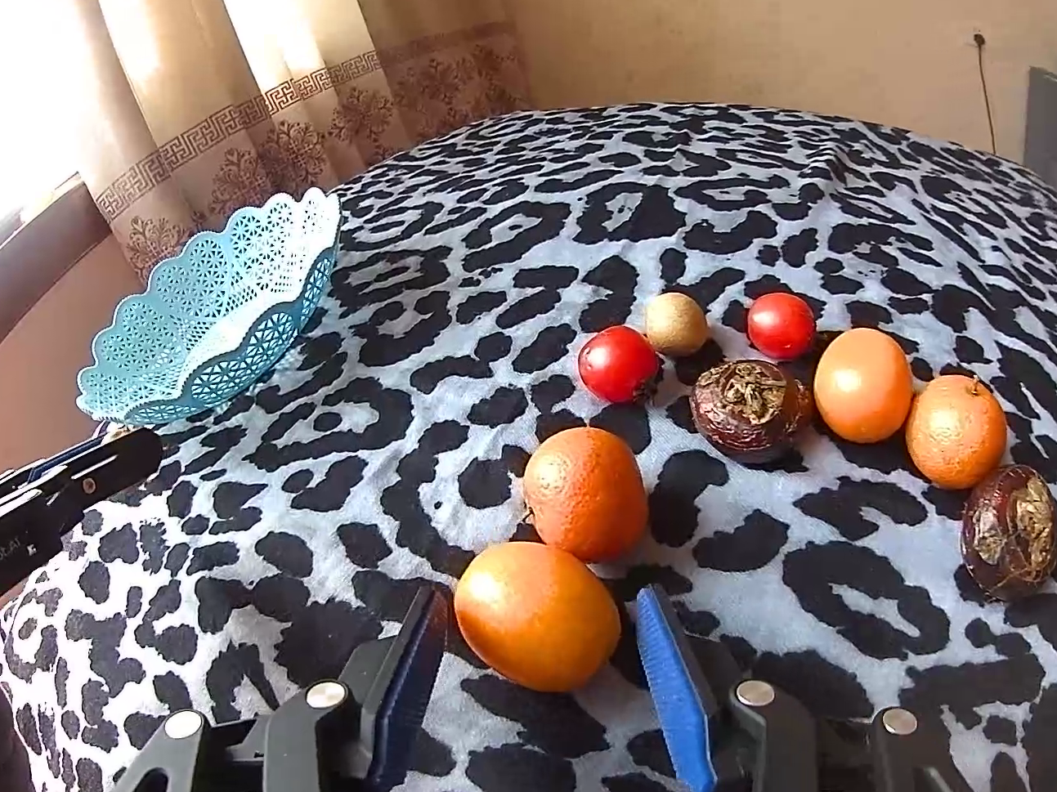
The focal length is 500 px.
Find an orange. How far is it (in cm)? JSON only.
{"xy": [534, 610], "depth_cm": 11.5}
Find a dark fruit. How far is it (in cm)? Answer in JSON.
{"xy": [747, 407], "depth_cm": 15.3}
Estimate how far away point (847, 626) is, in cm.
12.1
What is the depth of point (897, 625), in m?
0.116
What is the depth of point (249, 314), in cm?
30.9
